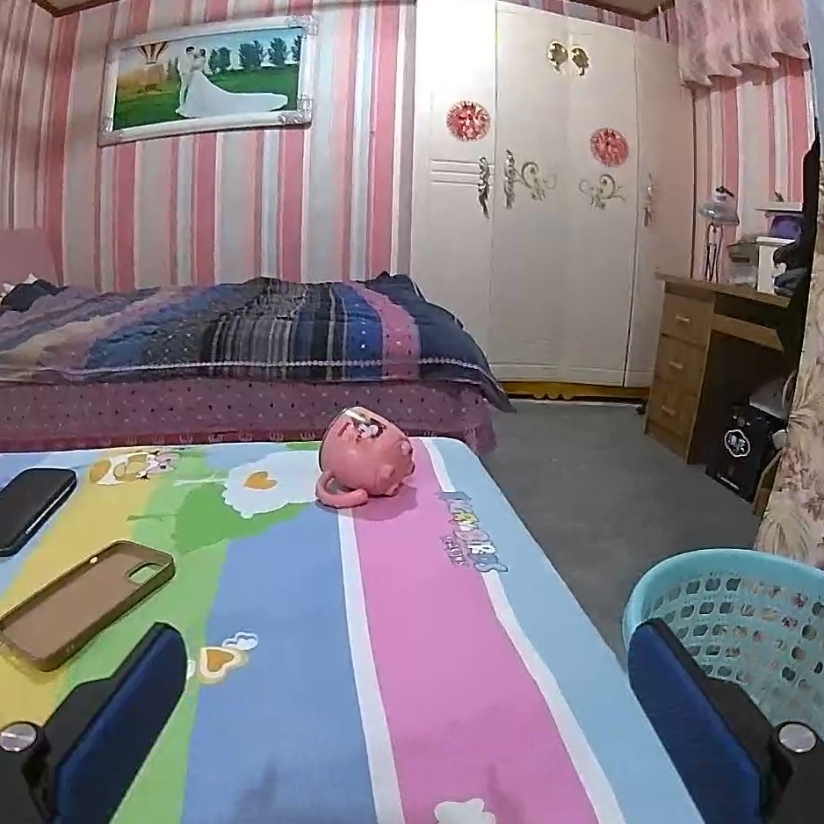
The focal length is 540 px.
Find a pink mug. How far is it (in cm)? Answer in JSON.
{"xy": [365, 453], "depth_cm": 50.2}
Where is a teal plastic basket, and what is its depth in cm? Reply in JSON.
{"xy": [809, 647], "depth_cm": 36.6}
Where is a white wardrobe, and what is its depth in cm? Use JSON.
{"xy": [556, 128], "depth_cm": 225.9}
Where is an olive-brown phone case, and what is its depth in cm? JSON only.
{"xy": [48, 627], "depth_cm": 31.3}
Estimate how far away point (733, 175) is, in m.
2.10
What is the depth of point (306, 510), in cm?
49.9
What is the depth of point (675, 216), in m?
2.46
